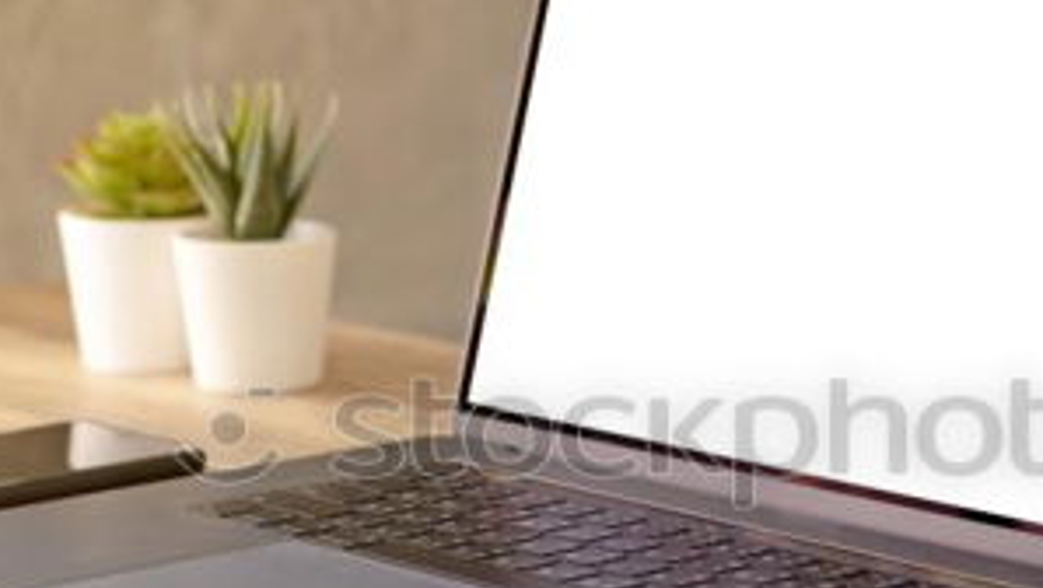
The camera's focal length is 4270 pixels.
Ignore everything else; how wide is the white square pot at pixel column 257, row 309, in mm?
49 mm.

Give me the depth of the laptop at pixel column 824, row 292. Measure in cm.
119.9 cm.

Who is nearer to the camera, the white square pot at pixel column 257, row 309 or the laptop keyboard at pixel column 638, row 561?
The laptop keyboard.

